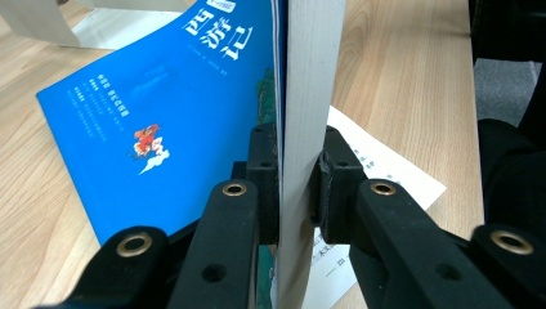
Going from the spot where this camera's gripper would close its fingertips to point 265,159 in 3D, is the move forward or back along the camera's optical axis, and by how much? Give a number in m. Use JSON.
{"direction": "back", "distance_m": 0.022}

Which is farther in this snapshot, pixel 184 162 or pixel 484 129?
pixel 484 129

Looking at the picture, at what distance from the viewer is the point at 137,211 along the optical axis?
0.154 m

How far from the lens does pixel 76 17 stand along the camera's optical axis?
0.337 metres

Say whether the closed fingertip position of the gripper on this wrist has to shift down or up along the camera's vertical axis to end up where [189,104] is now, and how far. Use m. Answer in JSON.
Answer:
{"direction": "up", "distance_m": 0.035}

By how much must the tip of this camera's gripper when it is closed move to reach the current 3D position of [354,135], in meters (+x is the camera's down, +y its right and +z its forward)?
(-0.017, 0.053, 0.104)

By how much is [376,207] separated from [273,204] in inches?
1.20

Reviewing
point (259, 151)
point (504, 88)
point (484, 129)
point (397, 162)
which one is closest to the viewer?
point (259, 151)

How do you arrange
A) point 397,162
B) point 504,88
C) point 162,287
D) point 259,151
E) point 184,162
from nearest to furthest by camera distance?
1. point 162,287
2. point 259,151
3. point 184,162
4. point 397,162
5. point 504,88

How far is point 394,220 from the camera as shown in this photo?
0.064 m

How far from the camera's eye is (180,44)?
0.215m

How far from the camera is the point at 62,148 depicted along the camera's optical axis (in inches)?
7.06

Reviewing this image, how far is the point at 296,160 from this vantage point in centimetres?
8.3

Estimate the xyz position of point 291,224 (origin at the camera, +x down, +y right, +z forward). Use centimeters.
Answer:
(2.2, 0.6, 8.9)

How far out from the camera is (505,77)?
1267 mm

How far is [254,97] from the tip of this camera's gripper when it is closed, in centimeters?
8.2

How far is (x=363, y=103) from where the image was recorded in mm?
237

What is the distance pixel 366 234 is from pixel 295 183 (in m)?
0.025

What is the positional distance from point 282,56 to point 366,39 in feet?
0.871

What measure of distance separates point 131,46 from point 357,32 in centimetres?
22.7

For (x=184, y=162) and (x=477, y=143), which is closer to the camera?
(x=184, y=162)

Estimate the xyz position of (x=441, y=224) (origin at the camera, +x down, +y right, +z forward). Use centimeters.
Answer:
(4.3, 10.3, 17.1)

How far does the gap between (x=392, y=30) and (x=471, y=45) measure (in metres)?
0.084

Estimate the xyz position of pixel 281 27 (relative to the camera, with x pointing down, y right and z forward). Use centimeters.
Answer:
(-3.1, 0.2, 6.8)

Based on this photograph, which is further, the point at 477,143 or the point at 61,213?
the point at 477,143

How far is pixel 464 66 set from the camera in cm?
26.6

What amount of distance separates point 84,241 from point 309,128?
16.5 cm
